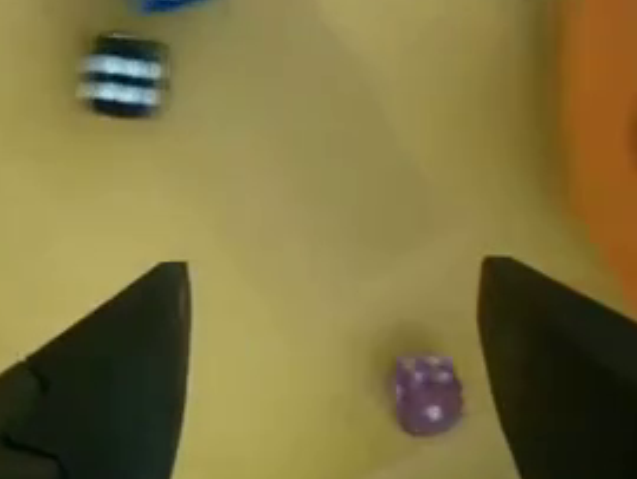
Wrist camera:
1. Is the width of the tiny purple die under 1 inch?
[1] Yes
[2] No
1
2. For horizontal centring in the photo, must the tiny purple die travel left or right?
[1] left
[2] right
1
